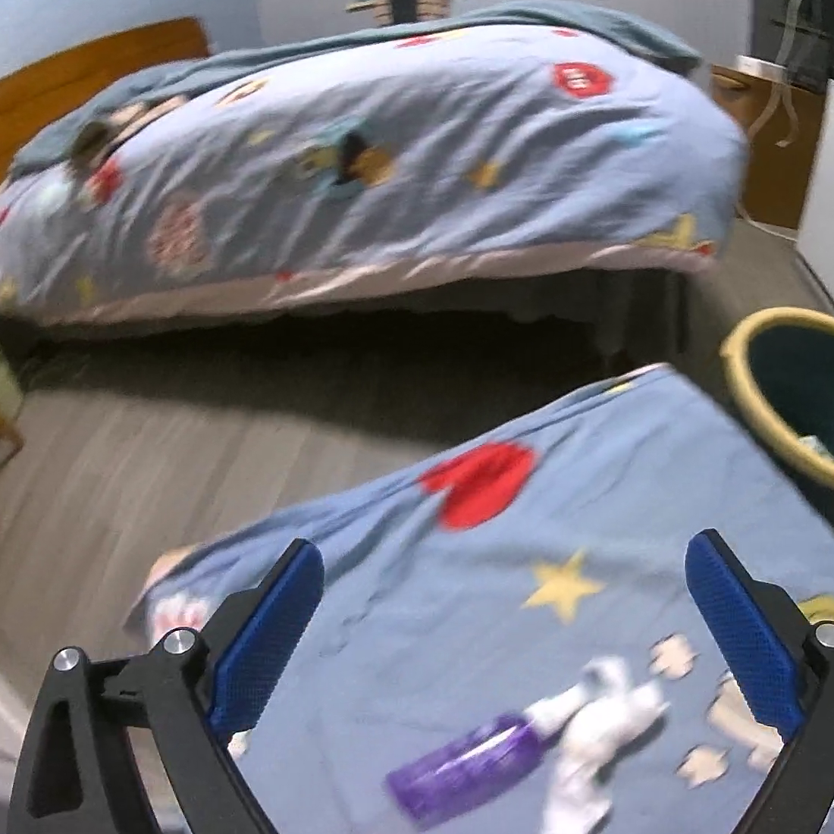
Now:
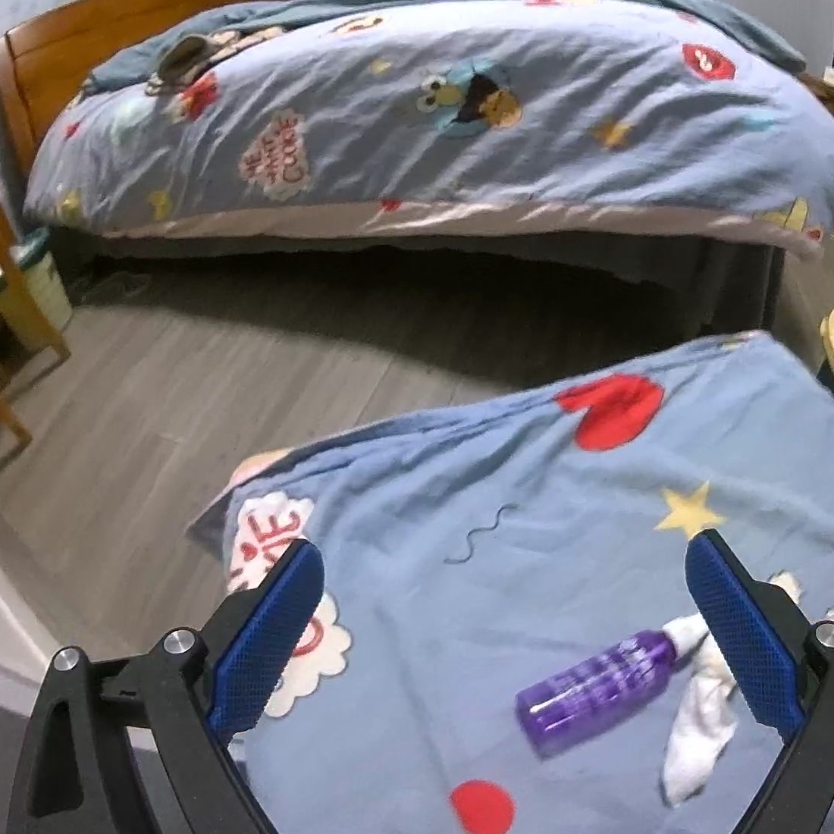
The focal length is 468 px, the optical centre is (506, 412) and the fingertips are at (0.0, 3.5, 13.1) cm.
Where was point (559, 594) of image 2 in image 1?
[427, 678]
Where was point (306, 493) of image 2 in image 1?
[204, 591]
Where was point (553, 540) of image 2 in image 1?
[421, 625]
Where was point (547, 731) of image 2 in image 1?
[423, 805]
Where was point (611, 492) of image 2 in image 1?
[478, 571]
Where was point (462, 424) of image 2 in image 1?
[331, 516]
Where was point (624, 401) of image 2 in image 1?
[491, 473]
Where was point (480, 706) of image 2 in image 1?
[361, 780]
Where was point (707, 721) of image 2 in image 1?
[576, 799]
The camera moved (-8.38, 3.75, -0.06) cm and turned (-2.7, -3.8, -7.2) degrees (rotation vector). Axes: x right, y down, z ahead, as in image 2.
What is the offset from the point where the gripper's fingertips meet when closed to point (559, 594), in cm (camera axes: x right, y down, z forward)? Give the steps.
In image 1: (427, 678)
Lens distortion: too large to triangulate
Depth by eye ≈ 26.7 cm
Right of the camera ≈ 3.2 cm
Down from the camera ≈ 11.0 cm
Offset = (right, down, depth) - fingertips = (3.2, 11.0, 26.7) - (0.0, 3.5, 13.1) = (3.2, 7.5, 13.6) cm
Between the fingers? no
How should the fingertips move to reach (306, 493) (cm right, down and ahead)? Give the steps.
In image 1: (204, 591)
Lens distortion: too large to triangulate
Depth by eye ≈ 29.2 cm
Right of the camera ≈ -13.5 cm
Down from the camera ≈ 5.4 cm
Offset = (right, down, depth) - fingertips = (-13.5, 5.4, 29.2) - (0.0, 3.5, 13.1) = (-13.5, 1.9, 16.1) cm
Between the fingers? no
